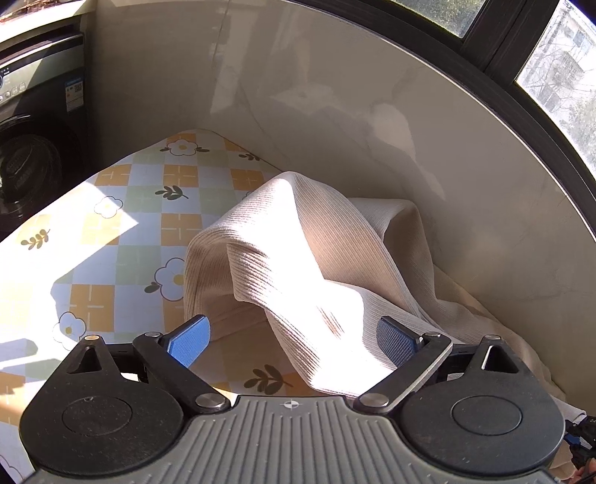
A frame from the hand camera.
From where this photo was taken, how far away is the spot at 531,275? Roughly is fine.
about 33 cm
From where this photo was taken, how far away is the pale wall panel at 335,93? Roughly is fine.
about 33 cm
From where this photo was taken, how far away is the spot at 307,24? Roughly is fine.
about 28 cm
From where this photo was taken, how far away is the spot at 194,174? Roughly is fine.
about 38 cm
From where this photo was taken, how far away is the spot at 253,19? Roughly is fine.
about 30 cm
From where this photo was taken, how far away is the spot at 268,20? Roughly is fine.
about 29 cm
